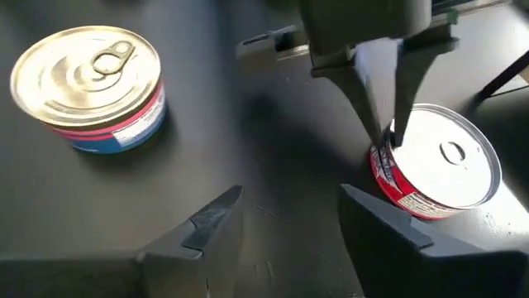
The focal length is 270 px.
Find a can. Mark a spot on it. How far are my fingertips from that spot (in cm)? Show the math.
Where the fingertips would meet: at (295, 196), depth ≈ 10.9 cm
Can: at (87, 86), depth ≈ 16.7 cm
Ahead = object depth - fingertip depth = 16.7 - 10.9 = 5.8 cm
Right of the fingertips ≈ -12.5 cm
Down from the fingertips ≈ -5.9 cm
Distance = √(ahead² + right² + down²) = √(5.8² + (-12.5)² + (-5.9)²) = 15.0 cm
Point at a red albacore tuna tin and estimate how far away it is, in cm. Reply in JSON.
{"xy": [438, 174], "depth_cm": 17.7}
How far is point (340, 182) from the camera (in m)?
0.208
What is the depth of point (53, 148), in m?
0.190
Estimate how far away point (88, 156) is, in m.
0.191
